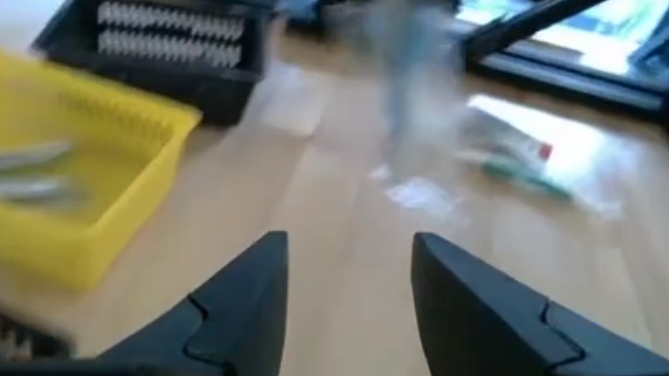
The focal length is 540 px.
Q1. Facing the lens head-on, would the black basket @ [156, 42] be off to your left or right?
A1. right

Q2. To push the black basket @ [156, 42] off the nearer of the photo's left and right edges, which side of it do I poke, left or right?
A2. right

